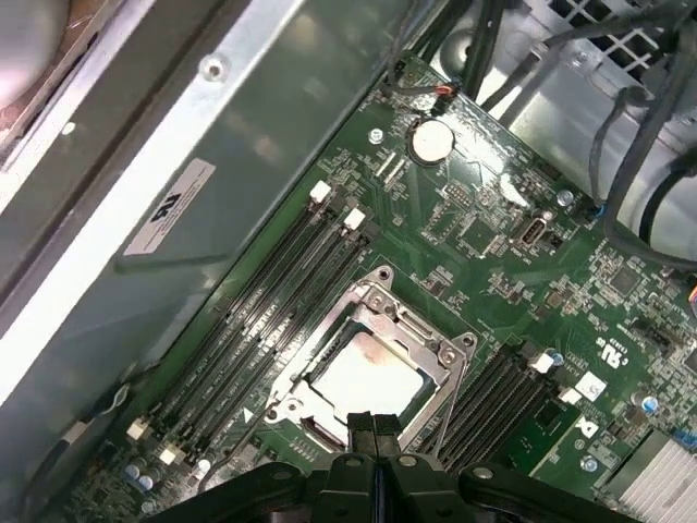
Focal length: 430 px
Operator: is the camera less than 0.52m away from point (648, 63)
Answer in JSON.
Robot: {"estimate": true}
Operator: Work out how far the cpu at pixel (364, 376) is from the camera's viewpoint. Measure in metres. Answer in JSON.
Robot: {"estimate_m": 0.221}
Operator: Report the depth value at point (258, 213). Measure in metres. Answer in JSON.
Robot: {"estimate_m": 0.206}
Operator: Compute the depth of the socket at pixel (431, 339) in camera coordinates. Measure in metres. Answer in JSON.
Robot: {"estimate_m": 0.222}
Operator: Estimate the distance between the camera and point (216, 437). Measure in metres. Answer in JSON.
Robot: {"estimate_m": 0.231}
Operator: Depth to point (95, 423), please. Measure in metres. Answer in JSON.
Robot: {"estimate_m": 0.202}
